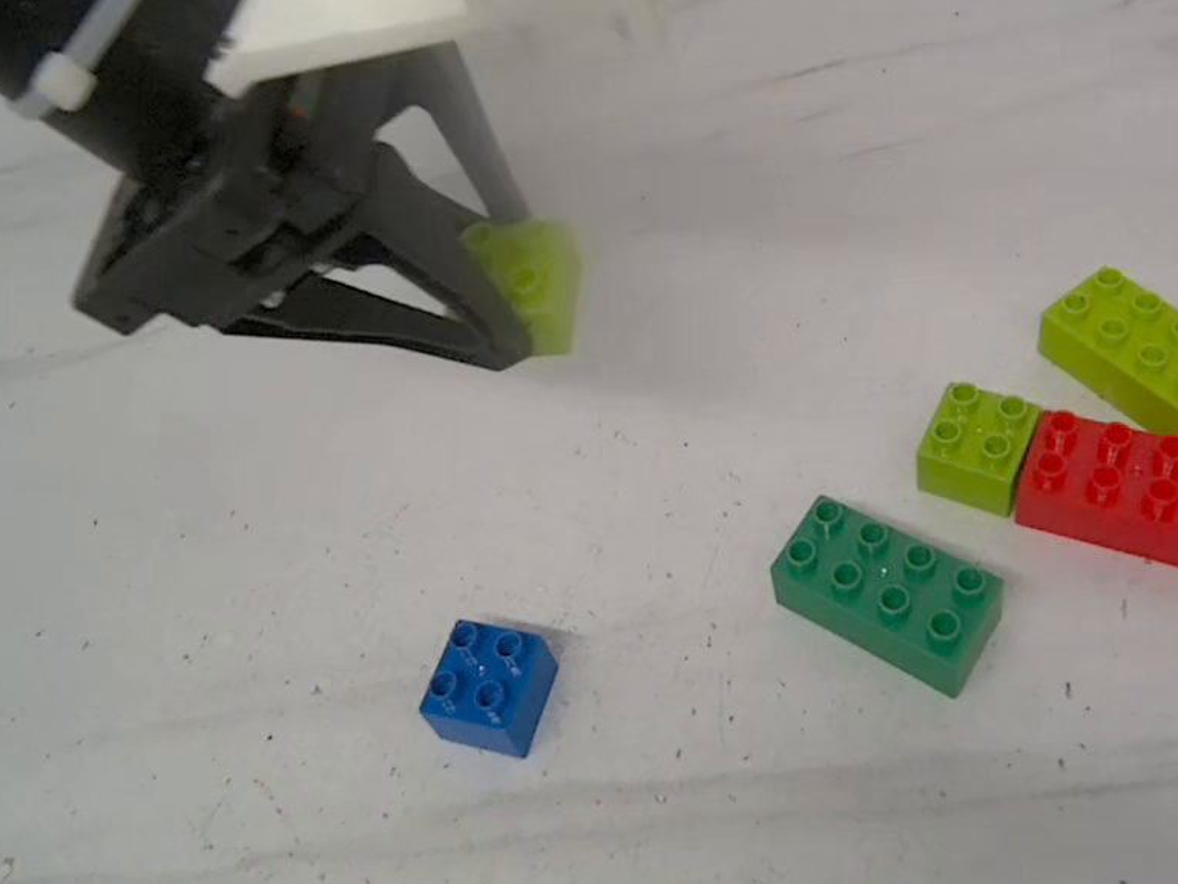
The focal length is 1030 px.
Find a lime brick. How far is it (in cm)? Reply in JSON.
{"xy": [1125, 343], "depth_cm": 34.9}
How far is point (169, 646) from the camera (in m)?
0.379
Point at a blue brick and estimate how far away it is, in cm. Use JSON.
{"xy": [480, 706], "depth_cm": 31.3}
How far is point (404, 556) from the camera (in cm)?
38.2
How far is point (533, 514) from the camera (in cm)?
38.2
